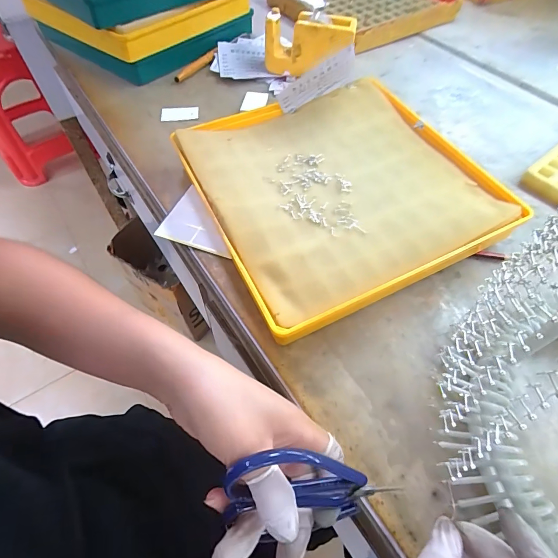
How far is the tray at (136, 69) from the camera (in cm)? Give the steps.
Edge pixels: (44, 37), (251, 26)
Real size ≈ 35.8 cm
Size in the image = √((251 − 44)² + (37 − 26)²) = 207 px
Focal length ≈ 340 px
Depth = focal length × real size ÷ size in the image = 340 × 35.8 ÷ 207 = 58.8 cm
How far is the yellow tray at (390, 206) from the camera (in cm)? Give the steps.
Edge pixels: (273, 338), (531, 208)
Real size ≈ 31.0 cm
Size in the image = √((531 − 273)² + (338 − 208)²) = 289 px
Depth = focal length × real size ÷ size in the image = 340 × 31.0 ÷ 289 = 36.5 cm
